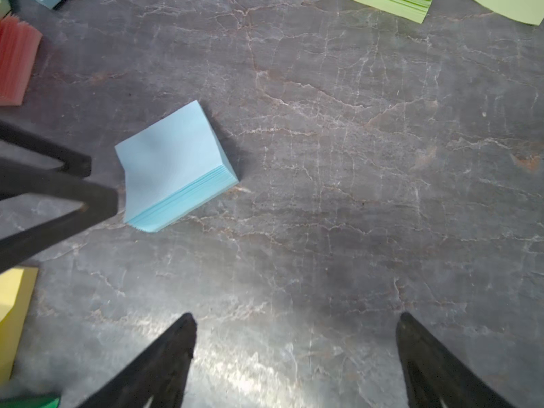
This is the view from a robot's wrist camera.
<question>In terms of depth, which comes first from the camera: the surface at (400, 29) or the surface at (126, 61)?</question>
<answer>The surface at (400, 29).</answer>
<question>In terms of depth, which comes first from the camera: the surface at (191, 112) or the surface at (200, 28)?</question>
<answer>The surface at (191, 112).</answer>
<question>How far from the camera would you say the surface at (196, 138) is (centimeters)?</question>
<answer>17.8 cm.</answer>
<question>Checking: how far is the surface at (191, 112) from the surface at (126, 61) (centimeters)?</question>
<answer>10.4 cm.</answer>
